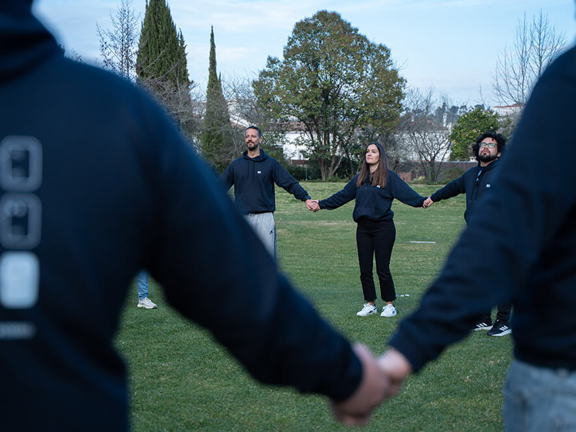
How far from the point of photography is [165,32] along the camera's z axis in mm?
39504

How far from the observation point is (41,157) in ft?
3.86

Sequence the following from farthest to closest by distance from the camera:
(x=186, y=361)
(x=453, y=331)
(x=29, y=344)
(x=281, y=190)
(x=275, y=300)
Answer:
(x=281, y=190), (x=186, y=361), (x=453, y=331), (x=275, y=300), (x=29, y=344)

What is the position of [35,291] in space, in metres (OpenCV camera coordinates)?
(-0.46, 0.14, 1.16)

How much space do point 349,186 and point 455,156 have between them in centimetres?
3569

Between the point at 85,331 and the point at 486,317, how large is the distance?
289 inches

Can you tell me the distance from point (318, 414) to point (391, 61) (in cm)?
4441

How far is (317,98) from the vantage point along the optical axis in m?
44.7

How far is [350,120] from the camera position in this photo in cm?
4644

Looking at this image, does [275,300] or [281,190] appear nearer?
[275,300]

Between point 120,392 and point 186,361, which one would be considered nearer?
point 120,392

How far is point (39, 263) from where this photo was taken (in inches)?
45.7

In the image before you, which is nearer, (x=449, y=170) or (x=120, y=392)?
(x=120, y=392)

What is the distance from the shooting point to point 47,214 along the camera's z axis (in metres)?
1.17

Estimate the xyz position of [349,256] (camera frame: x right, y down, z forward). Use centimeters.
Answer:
(157, 103, 1615)

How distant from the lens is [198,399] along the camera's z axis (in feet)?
17.2

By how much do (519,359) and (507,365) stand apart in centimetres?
479

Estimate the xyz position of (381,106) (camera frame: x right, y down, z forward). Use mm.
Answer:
(6643, -7799, 45052)

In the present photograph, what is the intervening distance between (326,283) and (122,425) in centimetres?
1062

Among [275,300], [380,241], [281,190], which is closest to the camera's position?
[275,300]

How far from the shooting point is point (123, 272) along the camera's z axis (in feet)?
4.18

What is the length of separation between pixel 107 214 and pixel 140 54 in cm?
1659

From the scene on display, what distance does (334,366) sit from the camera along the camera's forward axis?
1517 mm
